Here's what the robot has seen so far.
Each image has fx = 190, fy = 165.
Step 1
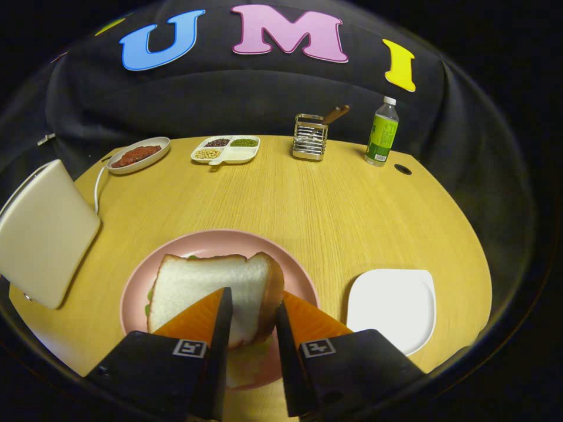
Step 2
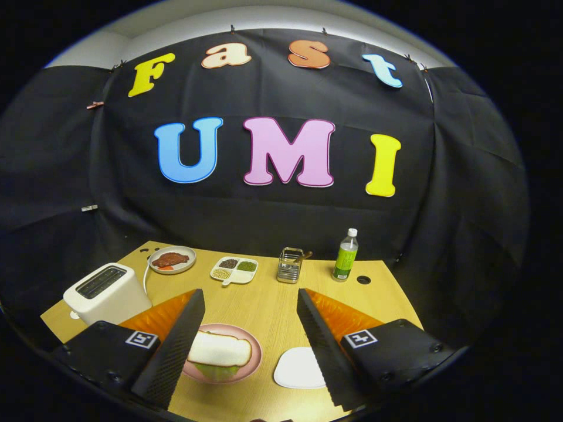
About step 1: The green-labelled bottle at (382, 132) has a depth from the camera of 37.8 centimetres.
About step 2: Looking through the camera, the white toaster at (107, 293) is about 23.5 centimetres away.
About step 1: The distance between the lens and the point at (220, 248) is 21.6 centimetres.
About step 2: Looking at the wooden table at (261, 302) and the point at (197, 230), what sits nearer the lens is the wooden table at (261, 302).
